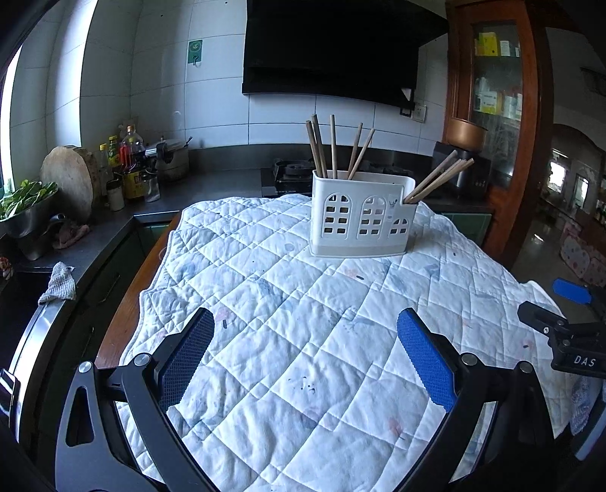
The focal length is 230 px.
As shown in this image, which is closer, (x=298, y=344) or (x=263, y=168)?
(x=298, y=344)

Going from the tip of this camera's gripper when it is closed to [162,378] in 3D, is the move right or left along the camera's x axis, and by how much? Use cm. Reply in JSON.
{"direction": "left", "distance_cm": 4.8}

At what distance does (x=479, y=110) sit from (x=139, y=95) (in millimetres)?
1868

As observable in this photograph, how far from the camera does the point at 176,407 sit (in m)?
0.169

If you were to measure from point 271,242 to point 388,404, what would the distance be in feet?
1.147

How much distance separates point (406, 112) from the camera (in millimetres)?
1096

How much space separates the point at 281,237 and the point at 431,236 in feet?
1.179

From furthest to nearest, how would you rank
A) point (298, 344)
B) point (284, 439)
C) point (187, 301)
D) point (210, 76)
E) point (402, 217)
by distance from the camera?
point (210, 76) > point (402, 217) > point (187, 301) > point (298, 344) > point (284, 439)

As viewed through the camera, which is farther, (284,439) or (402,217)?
(402,217)

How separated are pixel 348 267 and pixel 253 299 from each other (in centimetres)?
16.8

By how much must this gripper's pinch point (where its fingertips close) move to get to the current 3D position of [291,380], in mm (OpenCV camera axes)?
(-14, 107, 85)

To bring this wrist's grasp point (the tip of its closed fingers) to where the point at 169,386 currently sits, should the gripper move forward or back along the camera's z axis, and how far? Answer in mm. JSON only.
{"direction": "back", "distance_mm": 70}

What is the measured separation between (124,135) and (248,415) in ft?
3.203

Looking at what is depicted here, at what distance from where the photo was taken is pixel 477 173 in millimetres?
846

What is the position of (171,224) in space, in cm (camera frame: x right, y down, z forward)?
(-34.7, -5.3, 53.2)

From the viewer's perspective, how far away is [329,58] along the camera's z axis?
0.824m

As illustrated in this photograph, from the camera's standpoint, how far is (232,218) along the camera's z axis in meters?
0.541

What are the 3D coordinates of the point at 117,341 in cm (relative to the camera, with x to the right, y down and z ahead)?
(-26.6, 13.7, 22.7)

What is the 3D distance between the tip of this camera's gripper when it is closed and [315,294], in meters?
0.207

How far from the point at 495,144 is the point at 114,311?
5.858 feet

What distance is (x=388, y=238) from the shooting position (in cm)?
41.4

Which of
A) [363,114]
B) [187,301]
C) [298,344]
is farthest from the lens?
[363,114]

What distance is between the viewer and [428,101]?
1075 millimetres

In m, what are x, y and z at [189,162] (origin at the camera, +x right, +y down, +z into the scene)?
(-0.546, -0.386, 0.951)

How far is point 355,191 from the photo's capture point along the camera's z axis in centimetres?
35.7

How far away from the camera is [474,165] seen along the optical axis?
0.825m
